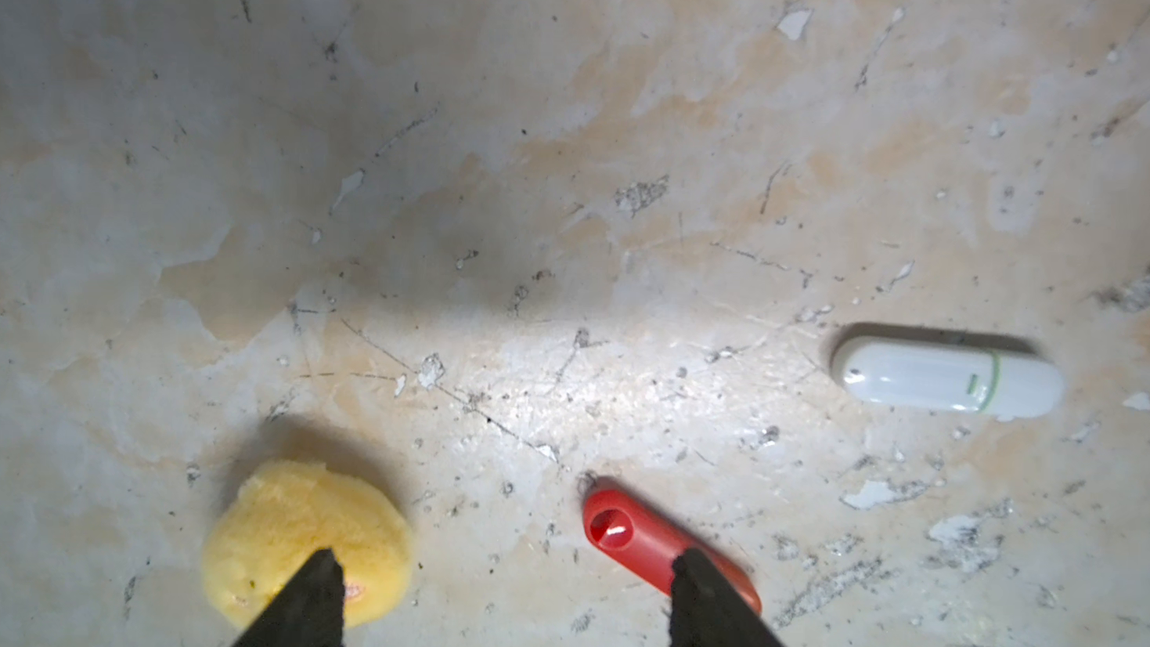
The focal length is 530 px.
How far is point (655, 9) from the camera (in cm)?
13.2
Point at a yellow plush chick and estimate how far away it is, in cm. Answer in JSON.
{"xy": [301, 510], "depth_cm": 14.5}
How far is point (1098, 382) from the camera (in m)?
0.147
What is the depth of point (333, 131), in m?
0.143
